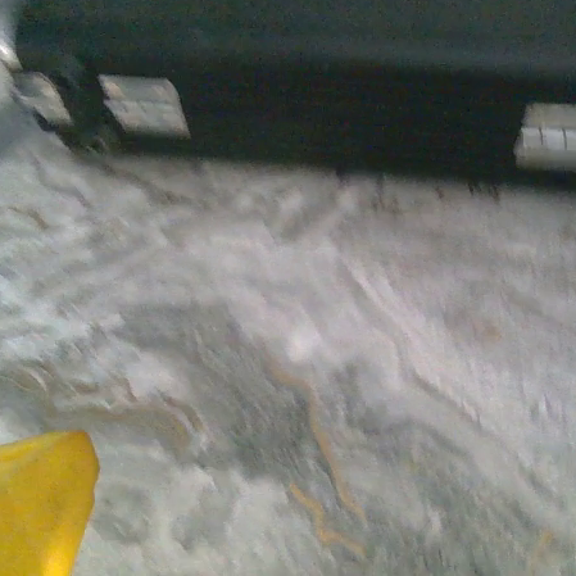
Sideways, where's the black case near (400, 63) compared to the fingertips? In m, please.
Right 0.020 meters
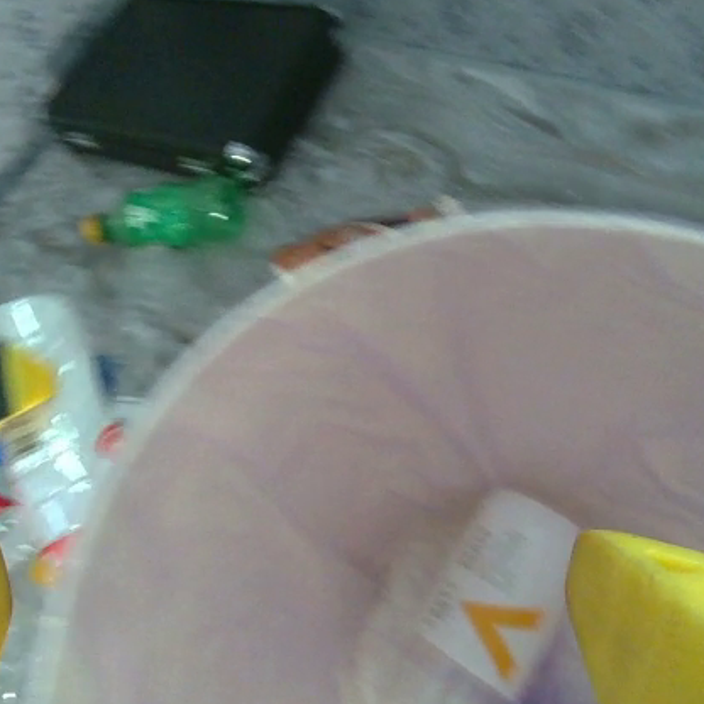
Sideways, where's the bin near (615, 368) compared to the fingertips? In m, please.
Right 0.127 meters
